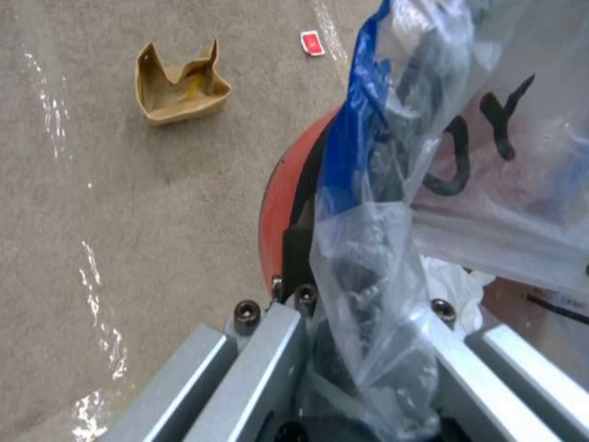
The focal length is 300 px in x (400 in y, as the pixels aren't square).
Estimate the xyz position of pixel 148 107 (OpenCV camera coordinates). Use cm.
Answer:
(-22.5, -12.9, 45.9)

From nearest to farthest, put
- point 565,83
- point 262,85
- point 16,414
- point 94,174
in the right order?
point 565,83, point 16,414, point 94,174, point 262,85

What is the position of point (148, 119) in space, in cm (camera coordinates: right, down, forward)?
(-21.3, -10.9, 43.6)

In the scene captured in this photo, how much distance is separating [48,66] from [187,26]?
227mm

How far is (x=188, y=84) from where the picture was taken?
1.644 ft

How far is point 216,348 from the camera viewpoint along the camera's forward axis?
0.252 ft

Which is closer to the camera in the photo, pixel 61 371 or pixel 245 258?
pixel 61 371

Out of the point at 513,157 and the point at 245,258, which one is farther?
the point at 245,258

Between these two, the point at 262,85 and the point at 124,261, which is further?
the point at 262,85

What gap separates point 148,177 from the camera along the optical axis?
0.47 metres

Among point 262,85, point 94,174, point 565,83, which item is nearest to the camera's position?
point 565,83

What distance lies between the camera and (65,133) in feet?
1.46

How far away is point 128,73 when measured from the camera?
0.50 metres

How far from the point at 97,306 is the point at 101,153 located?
0.17m

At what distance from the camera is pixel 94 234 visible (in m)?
0.43

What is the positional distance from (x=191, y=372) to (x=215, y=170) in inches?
18.30

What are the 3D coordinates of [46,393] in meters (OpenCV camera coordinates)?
(-0.308, 0.164, 0.369)

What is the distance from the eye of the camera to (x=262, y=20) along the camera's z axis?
625 mm

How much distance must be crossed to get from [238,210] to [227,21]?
29.7 cm

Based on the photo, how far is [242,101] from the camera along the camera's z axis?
1.848ft

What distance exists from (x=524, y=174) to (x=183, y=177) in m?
0.47

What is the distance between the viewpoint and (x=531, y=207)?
0.11 meters

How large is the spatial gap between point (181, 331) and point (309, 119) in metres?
0.38
